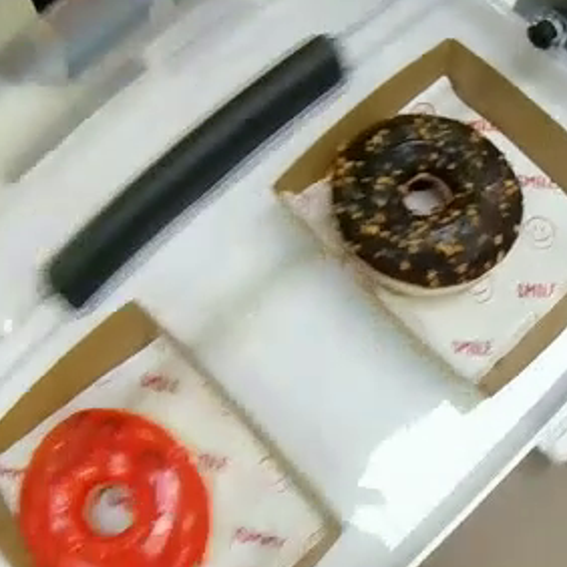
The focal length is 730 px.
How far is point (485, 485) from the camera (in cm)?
32.8
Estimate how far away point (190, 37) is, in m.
0.186
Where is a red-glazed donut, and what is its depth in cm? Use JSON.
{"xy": [101, 453], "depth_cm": 30.3}
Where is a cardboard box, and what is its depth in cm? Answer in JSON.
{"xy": [485, 91], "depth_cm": 36.5}
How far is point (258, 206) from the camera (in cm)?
36.3
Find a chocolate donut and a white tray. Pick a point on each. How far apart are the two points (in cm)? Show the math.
Chocolate donut: at (445, 171), depth ~ 34.3 cm
White tray: at (393, 439), depth ~ 34.4 cm
Offset across the image ~ 13.1 cm
Depth offset = 34.4 - 34.3 = 0.1 cm
Straight-line distance = sqrt(offset across the image**2 + depth offset**2) = sqrt(13.1**2 + 0.1**2) = 13.1 cm
